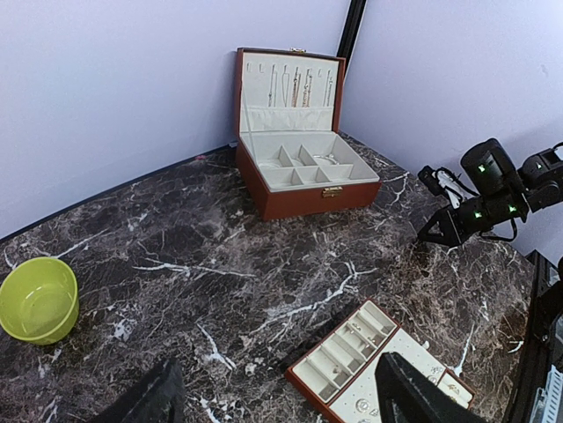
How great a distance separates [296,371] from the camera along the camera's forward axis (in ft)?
0.978

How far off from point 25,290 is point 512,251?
91.9 cm

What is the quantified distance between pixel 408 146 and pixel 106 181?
0.735 m

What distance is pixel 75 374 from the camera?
0.254m

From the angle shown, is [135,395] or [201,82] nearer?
[135,395]

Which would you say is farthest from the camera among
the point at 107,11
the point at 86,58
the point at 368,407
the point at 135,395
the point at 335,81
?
the point at 335,81

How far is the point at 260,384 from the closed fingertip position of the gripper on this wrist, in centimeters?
24.8

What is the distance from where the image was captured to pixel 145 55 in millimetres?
406

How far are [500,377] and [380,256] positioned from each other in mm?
292

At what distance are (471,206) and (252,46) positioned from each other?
0.501m

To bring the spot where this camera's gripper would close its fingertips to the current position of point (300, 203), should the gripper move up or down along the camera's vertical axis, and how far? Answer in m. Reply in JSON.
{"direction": "up", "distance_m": 0.070}

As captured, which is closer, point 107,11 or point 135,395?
point 135,395

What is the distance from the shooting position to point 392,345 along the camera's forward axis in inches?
13.11

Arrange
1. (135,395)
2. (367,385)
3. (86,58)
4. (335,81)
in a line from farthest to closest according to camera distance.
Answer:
(335,81)
(86,58)
(367,385)
(135,395)

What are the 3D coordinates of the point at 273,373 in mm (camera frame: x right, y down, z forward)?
(-1, 182, 311)

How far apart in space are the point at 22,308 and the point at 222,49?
1.731 ft

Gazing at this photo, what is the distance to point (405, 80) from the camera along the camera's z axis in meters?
0.688

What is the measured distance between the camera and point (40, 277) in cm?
29.9

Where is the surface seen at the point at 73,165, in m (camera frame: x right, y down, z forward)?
(-0.332, -0.078, 0.419)

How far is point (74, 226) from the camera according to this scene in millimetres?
405

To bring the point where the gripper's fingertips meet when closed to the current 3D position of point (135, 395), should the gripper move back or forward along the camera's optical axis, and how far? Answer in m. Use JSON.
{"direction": "back", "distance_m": 0.028}

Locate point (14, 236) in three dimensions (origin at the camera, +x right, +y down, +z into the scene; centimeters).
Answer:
(-43.2, 4.0, 37.1)

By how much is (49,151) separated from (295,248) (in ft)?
1.371

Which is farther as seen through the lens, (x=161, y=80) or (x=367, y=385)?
(x=161, y=80)

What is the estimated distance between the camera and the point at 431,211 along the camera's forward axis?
23.70 inches

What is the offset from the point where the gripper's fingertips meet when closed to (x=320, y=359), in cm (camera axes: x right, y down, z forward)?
(5.0, 11.1, 22.0)

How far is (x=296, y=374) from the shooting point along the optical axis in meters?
0.297
